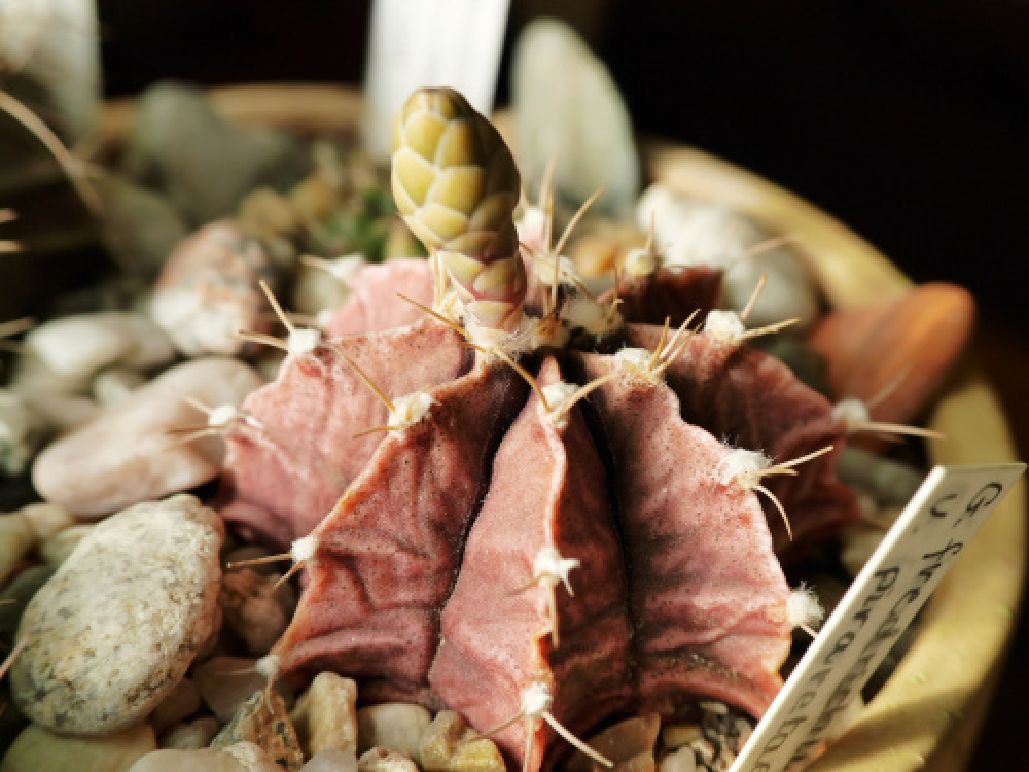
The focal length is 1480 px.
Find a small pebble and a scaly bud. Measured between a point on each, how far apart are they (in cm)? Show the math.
Small pebble: pixel (101, 608), depth ≈ 11.5 cm
Scaly bud: pixel (462, 202), depth ≈ 9.9 cm
Offset across the image ≈ 4.1 cm
Depth offset = 11.5 - 9.9 = 1.6 cm
Total distance = sqrt(offset across the image^2 + depth offset^2) = sqrt(4.1^2 + 1.6^2) = 4.4 cm
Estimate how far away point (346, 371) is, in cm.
12.0
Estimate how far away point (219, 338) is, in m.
0.15
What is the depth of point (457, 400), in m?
0.11
